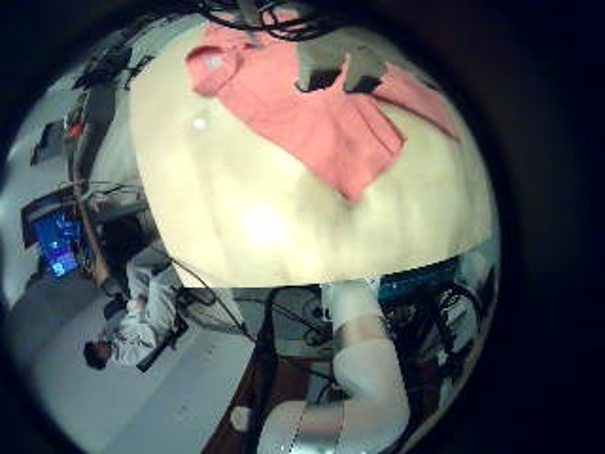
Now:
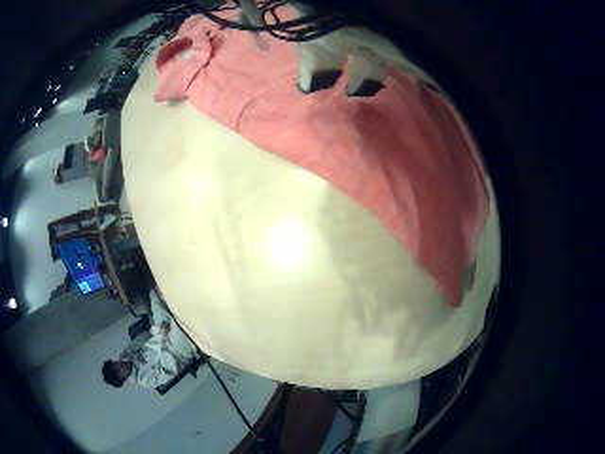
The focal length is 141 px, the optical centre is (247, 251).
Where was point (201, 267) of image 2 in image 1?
[212, 196]
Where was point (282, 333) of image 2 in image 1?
[263, 230]
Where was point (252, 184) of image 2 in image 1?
[252, 148]
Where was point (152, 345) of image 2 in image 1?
[129, 320]
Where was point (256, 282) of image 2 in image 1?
[249, 198]
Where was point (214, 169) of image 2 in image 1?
[232, 139]
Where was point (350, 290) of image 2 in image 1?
[295, 195]
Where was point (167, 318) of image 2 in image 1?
[144, 291]
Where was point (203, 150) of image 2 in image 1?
[225, 129]
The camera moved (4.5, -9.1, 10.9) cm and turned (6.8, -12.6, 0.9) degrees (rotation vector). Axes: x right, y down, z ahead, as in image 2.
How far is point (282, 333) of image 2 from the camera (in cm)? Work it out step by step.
Match in image 1: (263, 230)
Lens distortion: too large to triangulate
Depth ≈ 12.6 cm
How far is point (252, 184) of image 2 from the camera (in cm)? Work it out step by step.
Match in image 1: (252, 148)
Lens distortion: too large to triangulate
Depth ≈ 9.6 cm
